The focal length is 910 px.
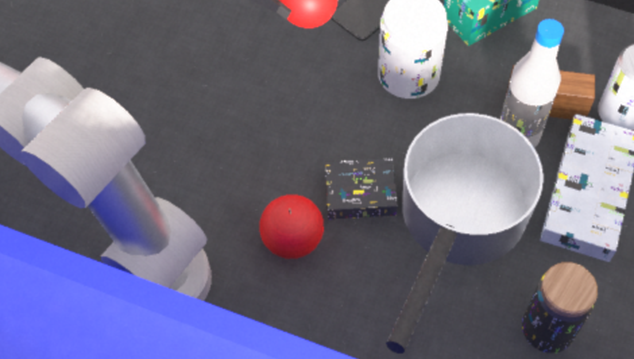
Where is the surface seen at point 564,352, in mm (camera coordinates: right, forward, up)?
(298, 1097, -209)

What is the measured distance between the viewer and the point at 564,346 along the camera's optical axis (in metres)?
1.076

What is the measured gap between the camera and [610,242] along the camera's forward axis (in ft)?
3.700

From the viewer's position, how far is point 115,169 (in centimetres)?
91.9

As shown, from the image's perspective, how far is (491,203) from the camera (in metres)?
1.193

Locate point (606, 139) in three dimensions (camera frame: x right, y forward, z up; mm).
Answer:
(386, 1200, 53)

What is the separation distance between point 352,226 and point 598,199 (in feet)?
1.041

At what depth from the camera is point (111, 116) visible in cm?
90.4

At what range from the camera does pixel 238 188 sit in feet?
3.998

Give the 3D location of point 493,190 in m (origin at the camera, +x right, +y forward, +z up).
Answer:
(0.233, 1.202, -0.015)

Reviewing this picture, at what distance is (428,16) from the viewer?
117.7cm

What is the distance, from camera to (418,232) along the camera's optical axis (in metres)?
1.146

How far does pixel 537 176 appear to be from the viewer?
1.122 meters
